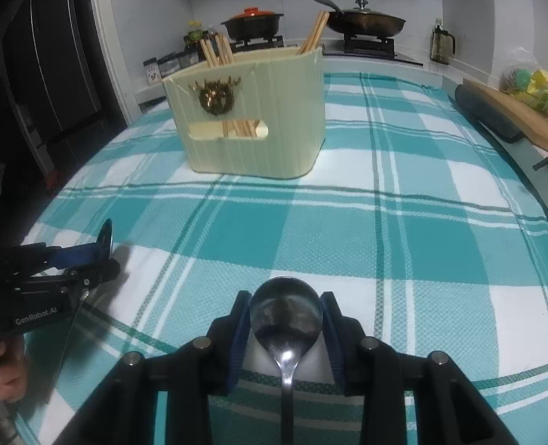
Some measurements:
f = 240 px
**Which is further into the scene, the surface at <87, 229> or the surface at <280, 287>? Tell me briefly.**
The farther one is the surface at <87, 229>.

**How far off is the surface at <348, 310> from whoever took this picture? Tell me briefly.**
I'd estimate 5.6 inches.

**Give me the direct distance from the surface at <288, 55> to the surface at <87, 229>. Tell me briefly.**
approx 13.5 inches

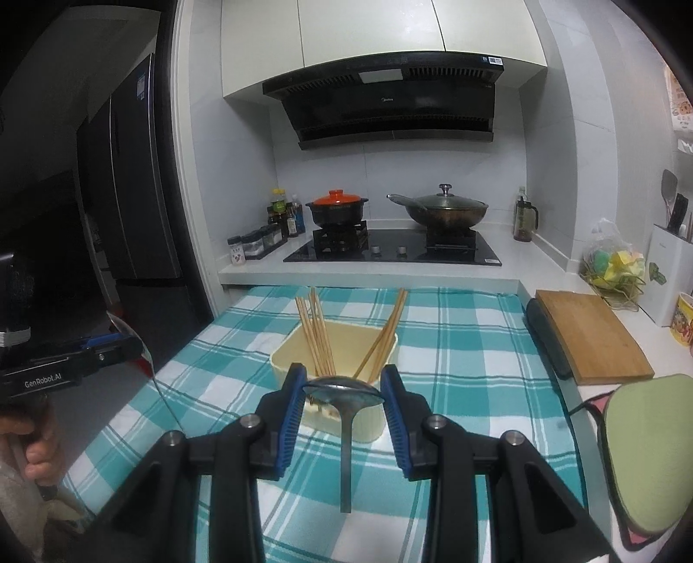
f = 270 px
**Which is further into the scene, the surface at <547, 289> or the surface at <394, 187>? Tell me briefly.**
The farther one is the surface at <394, 187>.

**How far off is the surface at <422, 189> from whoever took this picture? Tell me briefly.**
I'd estimate 44.5 inches.

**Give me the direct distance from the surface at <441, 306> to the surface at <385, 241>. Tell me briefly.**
approx 17.7 inches

